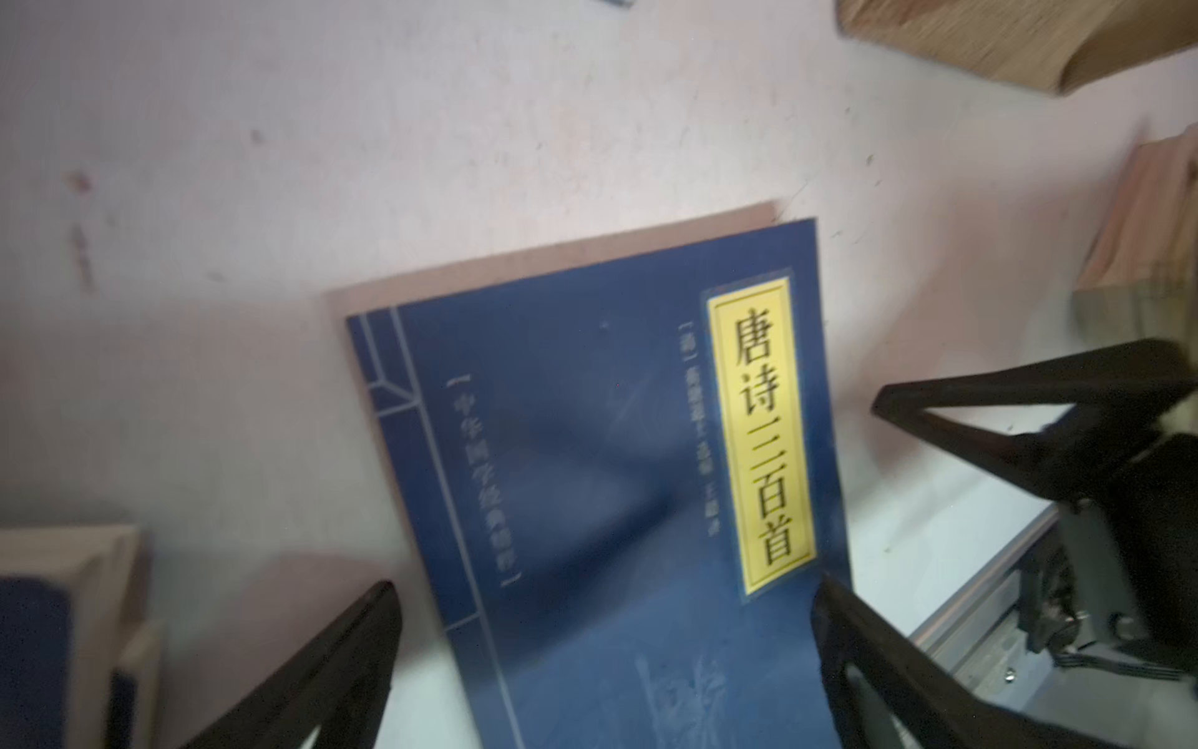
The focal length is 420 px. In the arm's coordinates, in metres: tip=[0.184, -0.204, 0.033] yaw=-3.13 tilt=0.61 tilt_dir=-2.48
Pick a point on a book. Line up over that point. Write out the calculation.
Book: pixel (616, 486)
Where the gripper would land: (560, 554)
Error right in the image ~ 0.018 m
Error up in the image ~ 0.015 m
Image right, in the arm's axes = (cos(yaw), sin(yaw)) = (cos(-3.13), sin(-3.13)) = (-1.000, -0.012)
Image up, in the arm's axes = (-sin(yaw), cos(yaw)) = (0.012, -1.000)
Move = error right * image right + error up * image up = 0.018 * (-1.000, -0.012) + 0.015 * (0.012, -1.000) = (-0.018, -0.015) m
New position = tip + move = (0.184, -0.204) + (-0.018, -0.015) = (0.166, -0.219) m
Distance to move = sqrt((-0.018)**2 + (-0.015)**2) = 0.023 m
Lined up before the move (within 0.02 m)? 0.023 >= 0.02, so no
